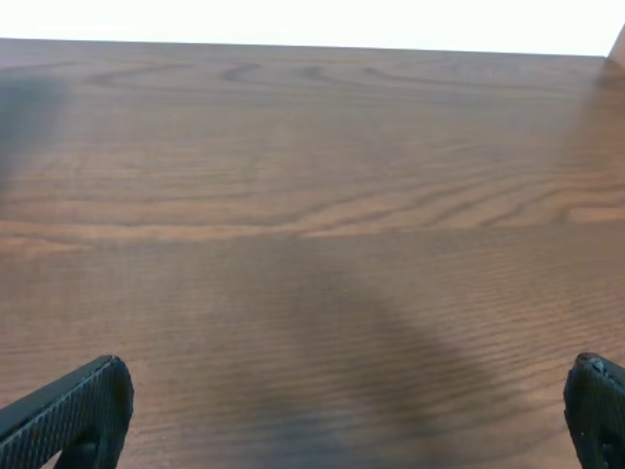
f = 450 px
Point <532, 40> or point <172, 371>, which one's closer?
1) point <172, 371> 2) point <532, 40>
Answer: 1)
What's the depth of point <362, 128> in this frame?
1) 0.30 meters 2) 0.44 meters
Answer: 2)
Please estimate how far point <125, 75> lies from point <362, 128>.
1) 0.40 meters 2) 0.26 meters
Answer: 2)
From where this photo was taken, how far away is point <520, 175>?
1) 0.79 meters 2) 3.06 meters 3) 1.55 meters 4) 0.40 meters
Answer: 4)
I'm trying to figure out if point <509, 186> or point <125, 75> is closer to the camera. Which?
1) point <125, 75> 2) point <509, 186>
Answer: 2)
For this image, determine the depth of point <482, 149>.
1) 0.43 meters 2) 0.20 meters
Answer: 1)
